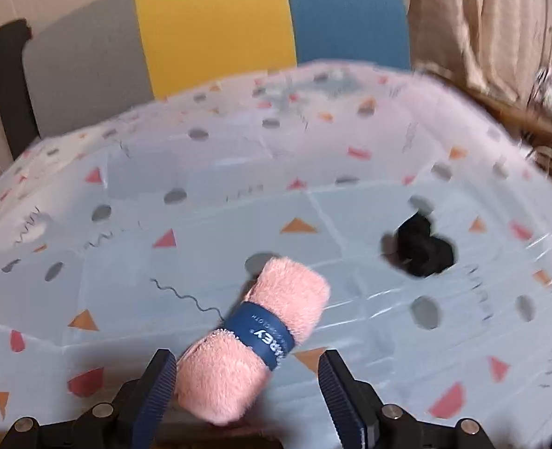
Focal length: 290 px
<question>Measure the straight-line distance from the rolled pink towel at (253, 341) to point (16, 294). [inches]</question>
<answer>11.2 inches</answer>
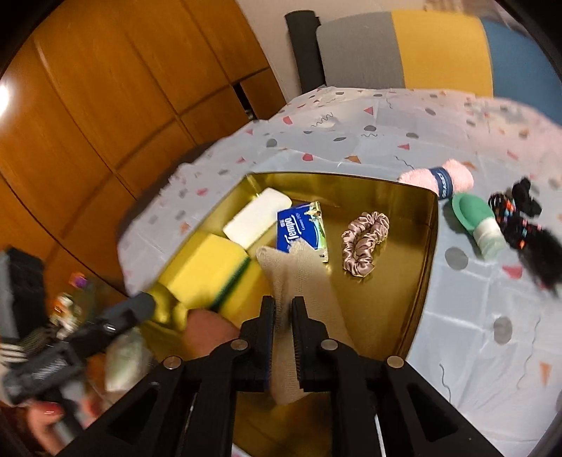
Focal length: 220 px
<question>Measure the straight-line distance from the gold tray at (415, 281) to point (380, 167). [inches]</question>
<answer>7.9 inches</answer>
